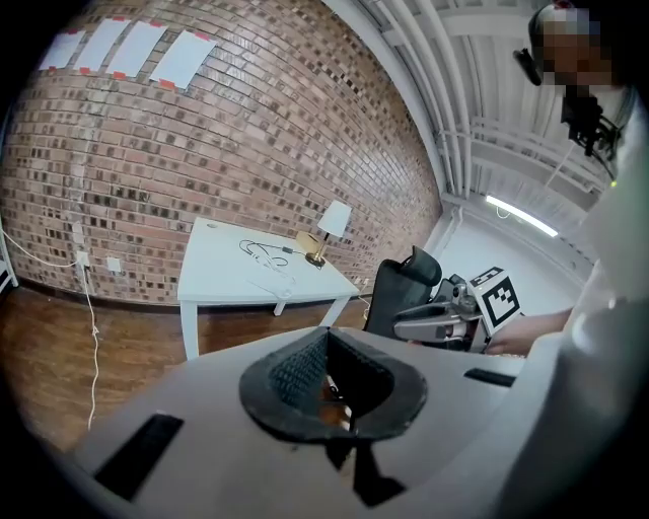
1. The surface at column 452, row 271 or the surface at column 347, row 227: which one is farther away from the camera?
surface at column 452, row 271
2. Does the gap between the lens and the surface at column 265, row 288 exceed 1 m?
No
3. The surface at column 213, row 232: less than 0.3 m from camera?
No
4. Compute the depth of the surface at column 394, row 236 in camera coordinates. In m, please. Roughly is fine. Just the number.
2.1
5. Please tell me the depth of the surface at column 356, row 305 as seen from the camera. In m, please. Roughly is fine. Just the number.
2.2
